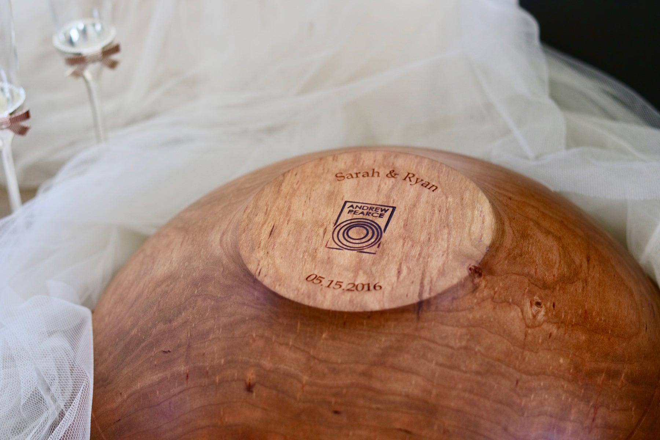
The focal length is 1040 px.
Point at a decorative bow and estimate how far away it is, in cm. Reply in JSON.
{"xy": [93, 59], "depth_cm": 80.0}
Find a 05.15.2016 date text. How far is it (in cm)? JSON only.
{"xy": [343, 284], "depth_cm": 55.1}
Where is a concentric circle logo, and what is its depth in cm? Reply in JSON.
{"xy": [357, 234], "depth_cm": 57.9}
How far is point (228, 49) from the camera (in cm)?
92.1
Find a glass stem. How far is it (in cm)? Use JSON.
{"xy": [95, 99], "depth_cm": 84.2}
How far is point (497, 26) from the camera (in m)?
0.86
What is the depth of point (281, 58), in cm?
91.5
